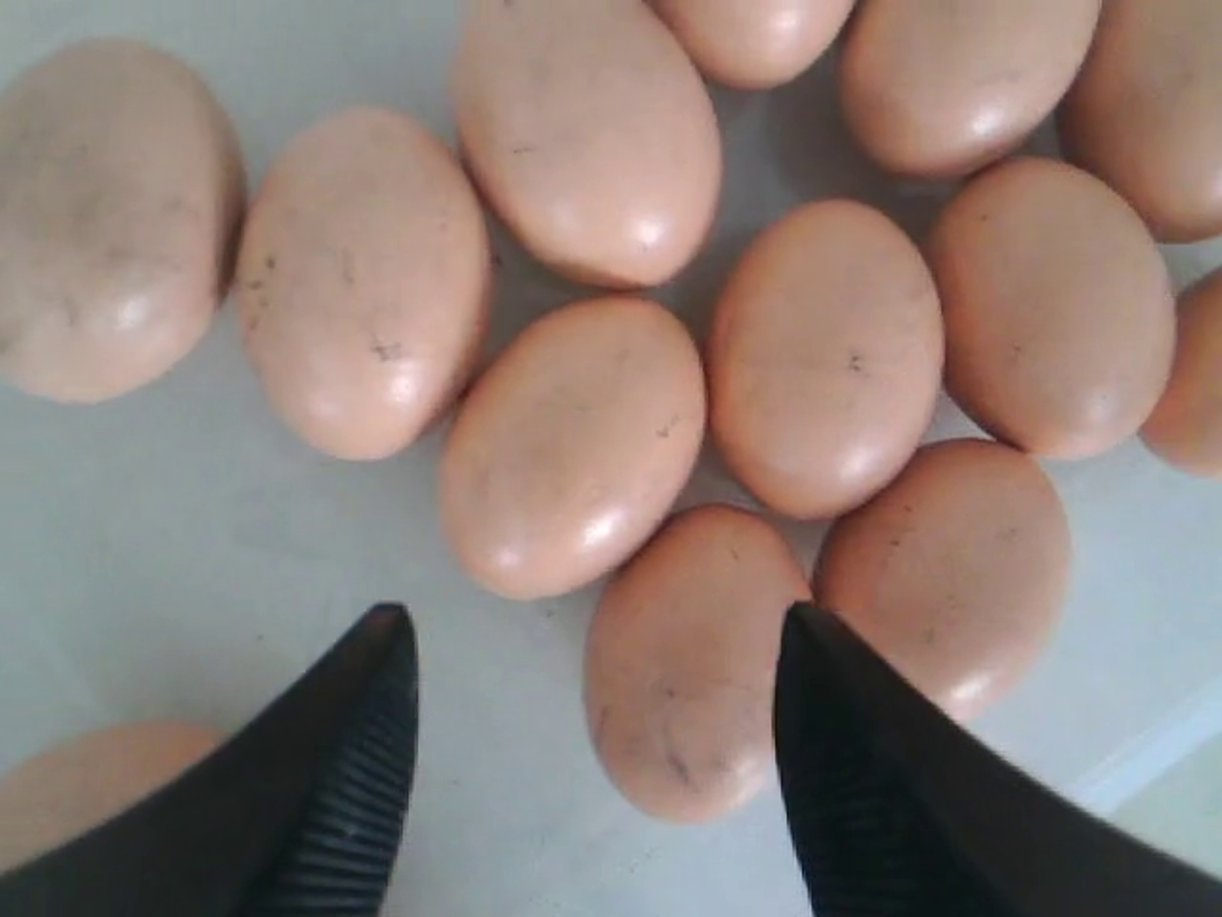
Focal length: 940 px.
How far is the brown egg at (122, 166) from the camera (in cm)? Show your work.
True size ≈ 5.4 cm
Edge pixels: (122, 41), (122, 394)
Apparent size = 394 - 41 = 353 px
Distance = focal length × true size / apparent size = 940 × 5.4 / 353 = 14.4 cm
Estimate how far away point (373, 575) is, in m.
0.19
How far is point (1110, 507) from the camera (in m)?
0.21
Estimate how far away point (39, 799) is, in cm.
14.8
